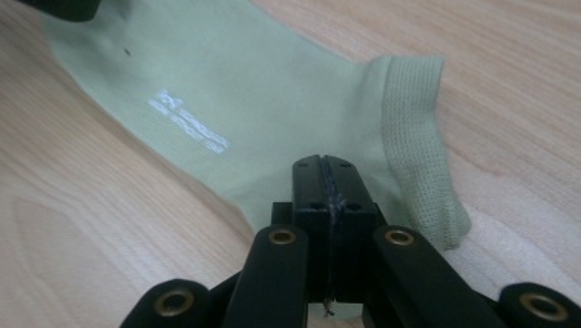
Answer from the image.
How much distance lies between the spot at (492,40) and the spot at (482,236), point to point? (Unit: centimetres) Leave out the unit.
8.8
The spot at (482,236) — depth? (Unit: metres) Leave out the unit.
0.122
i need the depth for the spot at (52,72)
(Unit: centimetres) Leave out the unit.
16.0
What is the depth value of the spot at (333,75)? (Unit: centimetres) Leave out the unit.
13.4
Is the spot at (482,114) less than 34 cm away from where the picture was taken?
Yes.
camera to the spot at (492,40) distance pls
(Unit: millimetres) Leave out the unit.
148
